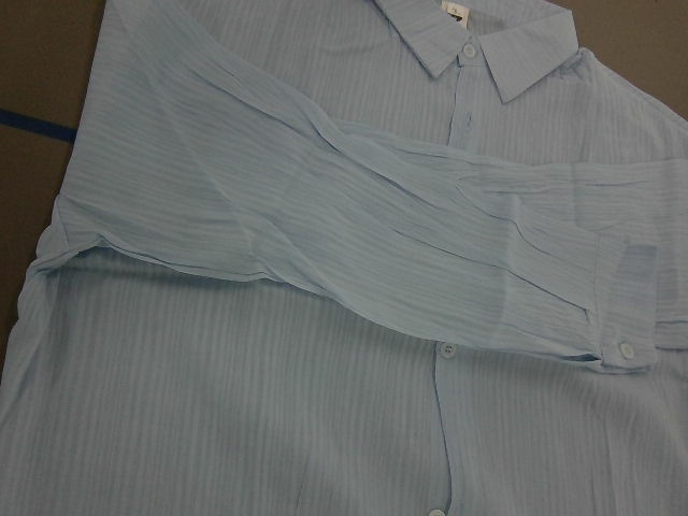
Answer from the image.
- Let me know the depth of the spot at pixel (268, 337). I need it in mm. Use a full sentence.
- From where the picture was taken, the spot at pixel (268, 337) is about 321 mm away.
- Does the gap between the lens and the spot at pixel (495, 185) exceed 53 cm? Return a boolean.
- false
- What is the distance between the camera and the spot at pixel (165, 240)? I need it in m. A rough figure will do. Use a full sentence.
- The z-distance from the camera to the spot at pixel (165, 240) is 0.31 m.
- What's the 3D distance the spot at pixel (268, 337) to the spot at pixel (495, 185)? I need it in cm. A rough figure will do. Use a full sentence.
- The distance of the spot at pixel (268, 337) from the spot at pixel (495, 185) is about 21 cm.
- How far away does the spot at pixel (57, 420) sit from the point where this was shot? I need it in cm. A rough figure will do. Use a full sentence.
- From the viewpoint of this photo, the spot at pixel (57, 420) is 28 cm away.
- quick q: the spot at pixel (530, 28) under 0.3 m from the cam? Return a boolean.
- false
